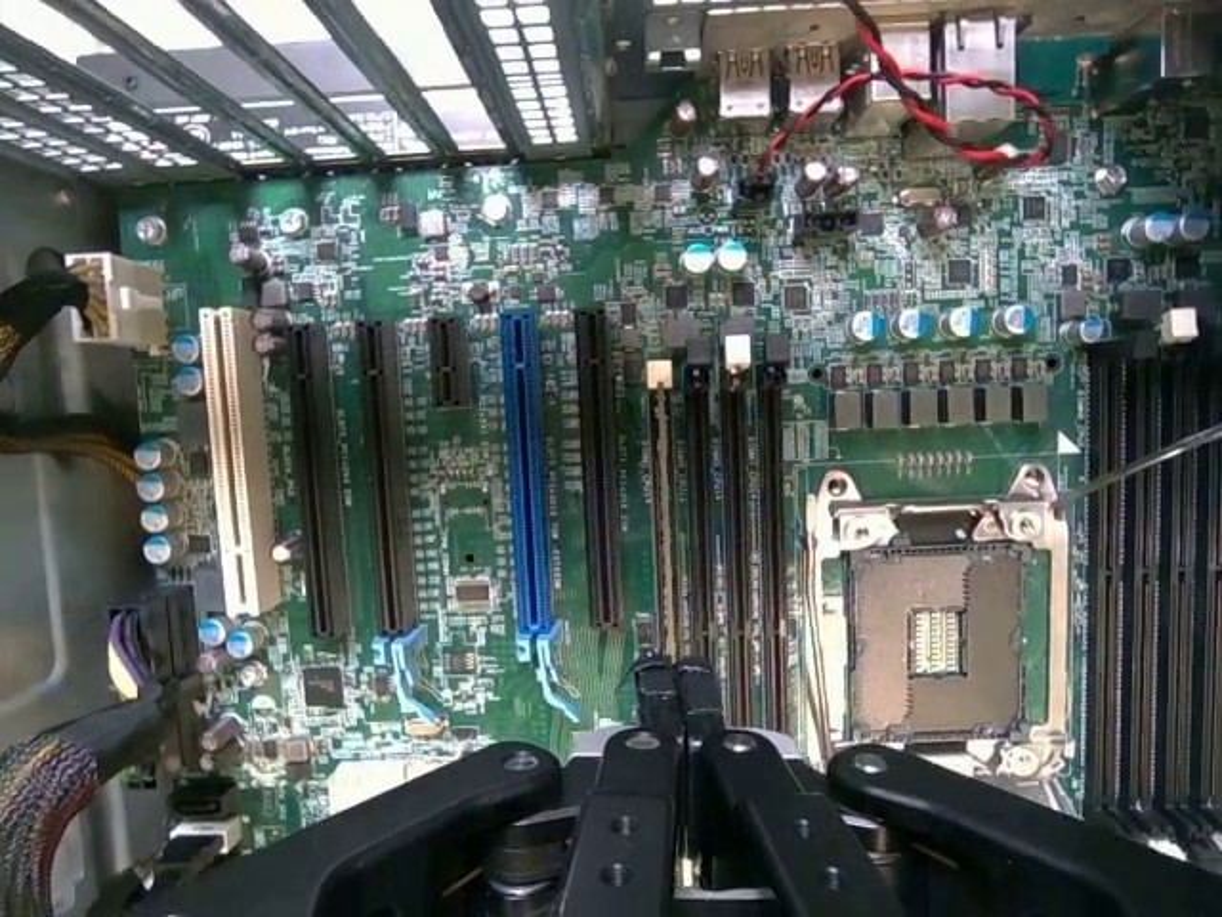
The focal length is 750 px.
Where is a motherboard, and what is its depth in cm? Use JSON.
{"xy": [499, 430], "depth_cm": 21.7}
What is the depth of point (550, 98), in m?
0.167
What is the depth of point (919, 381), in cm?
21.1
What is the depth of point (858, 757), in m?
0.105
